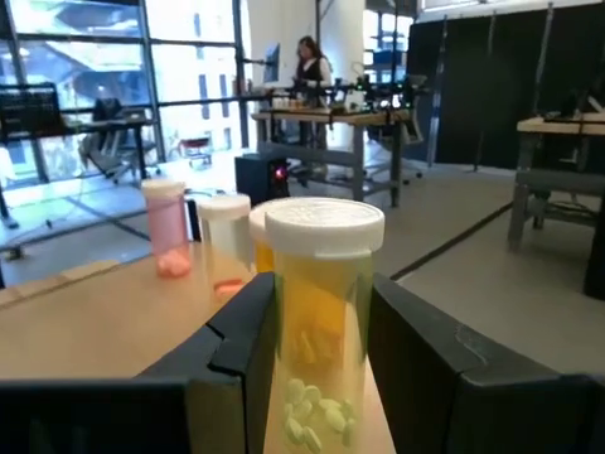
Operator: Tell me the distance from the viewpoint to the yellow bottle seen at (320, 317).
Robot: 9.5 centimetres
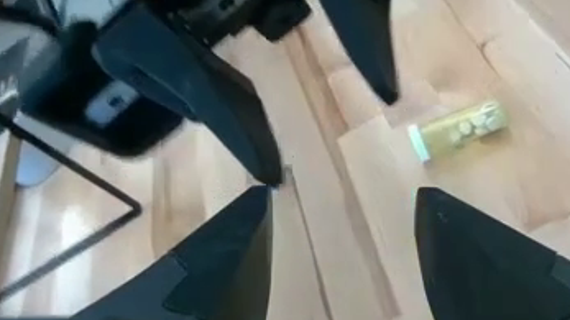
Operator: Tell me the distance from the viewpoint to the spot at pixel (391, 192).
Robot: 38.0 centimetres
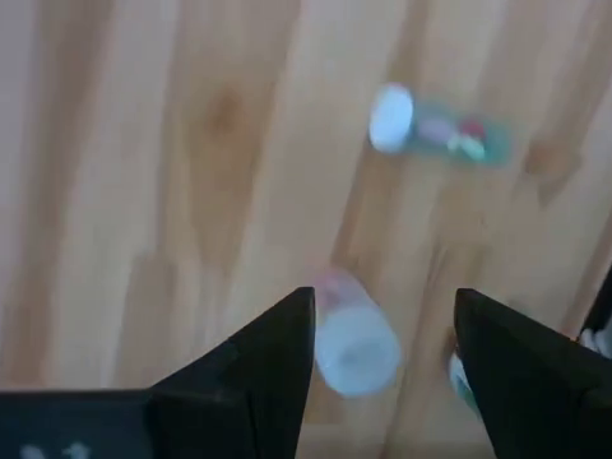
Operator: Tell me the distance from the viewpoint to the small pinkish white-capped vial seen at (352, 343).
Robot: 15.2 centimetres
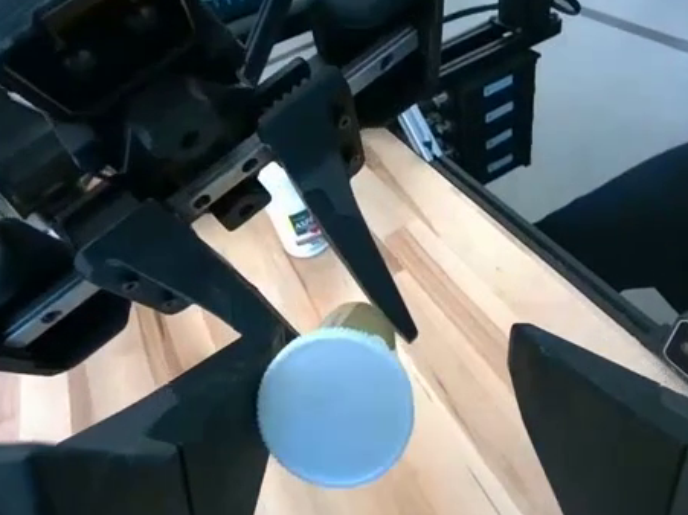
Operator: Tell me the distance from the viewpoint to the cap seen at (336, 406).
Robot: 8.1 centimetres
